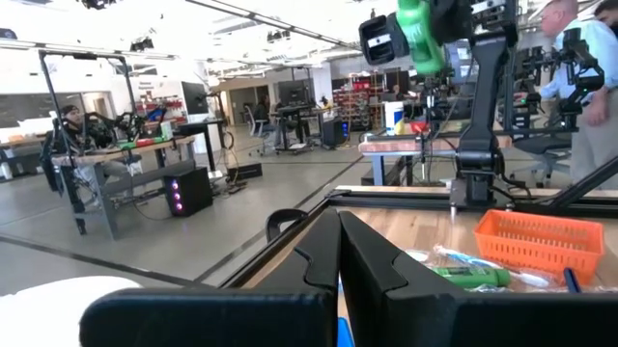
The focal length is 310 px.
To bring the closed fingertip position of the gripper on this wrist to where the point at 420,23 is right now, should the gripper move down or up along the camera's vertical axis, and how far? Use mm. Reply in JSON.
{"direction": "up", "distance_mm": 184}

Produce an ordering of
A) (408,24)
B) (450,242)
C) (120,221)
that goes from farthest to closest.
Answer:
(120,221) → (450,242) → (408,24)

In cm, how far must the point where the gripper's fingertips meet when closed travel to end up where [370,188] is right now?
84.3

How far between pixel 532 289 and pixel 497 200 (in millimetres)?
319

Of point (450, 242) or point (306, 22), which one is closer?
point (450, 242)

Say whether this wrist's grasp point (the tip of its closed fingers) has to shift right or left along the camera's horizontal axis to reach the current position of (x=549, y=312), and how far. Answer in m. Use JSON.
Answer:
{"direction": "right", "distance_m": 0.017}

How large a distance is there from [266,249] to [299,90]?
5.11m

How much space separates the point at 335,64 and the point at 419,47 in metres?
5.50

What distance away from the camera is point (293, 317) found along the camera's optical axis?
0.113 feet

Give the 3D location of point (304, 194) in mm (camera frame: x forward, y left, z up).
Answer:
(3944, 78, -230)

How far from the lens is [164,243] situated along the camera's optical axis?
2949 millimetres

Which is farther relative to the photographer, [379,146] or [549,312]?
[379,146]

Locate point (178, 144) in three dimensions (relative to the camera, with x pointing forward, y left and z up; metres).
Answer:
(3.683, 1.568, 0.377)

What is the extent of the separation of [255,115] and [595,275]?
5.32 m

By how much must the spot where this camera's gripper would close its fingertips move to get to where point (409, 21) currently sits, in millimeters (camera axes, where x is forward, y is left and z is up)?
(228, -98, 187)

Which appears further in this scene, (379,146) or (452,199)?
(379,146)

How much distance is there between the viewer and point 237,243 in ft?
9.12

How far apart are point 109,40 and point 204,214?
3.21 meters

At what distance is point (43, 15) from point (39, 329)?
19.335 feet

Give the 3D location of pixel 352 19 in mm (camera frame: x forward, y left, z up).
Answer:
(5108, -691, 2571)

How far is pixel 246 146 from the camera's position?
5643 millimetres

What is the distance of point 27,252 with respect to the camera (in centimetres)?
308.4

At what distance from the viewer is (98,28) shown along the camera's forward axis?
177.49 inches

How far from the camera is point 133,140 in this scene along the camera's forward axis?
3531mm

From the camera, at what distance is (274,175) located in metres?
5.03

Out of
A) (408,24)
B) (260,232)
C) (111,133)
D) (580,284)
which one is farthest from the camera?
(111,133)

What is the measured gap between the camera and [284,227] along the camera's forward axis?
28.13 inches
